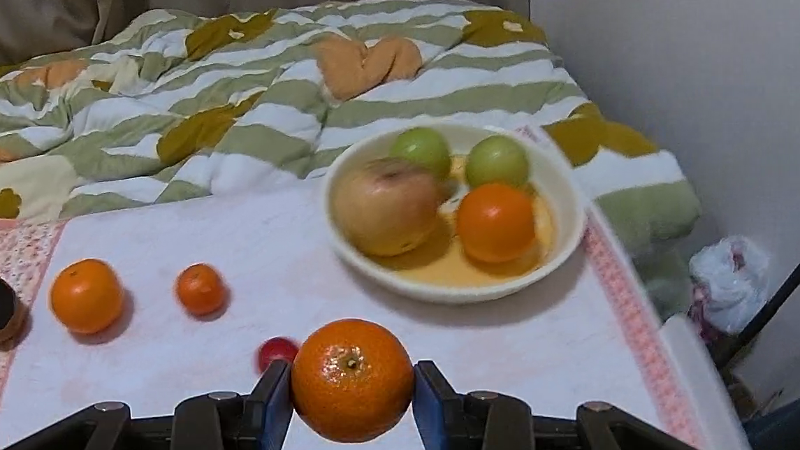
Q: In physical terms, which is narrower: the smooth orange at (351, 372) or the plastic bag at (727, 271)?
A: smooth orange
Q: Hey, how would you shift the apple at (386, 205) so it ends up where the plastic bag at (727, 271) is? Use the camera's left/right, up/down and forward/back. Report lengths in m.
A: right by 0.556; down by 0.062; forward by 0.313
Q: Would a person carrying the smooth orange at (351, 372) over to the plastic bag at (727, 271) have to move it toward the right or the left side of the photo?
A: right
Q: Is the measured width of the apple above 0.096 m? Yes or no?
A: no
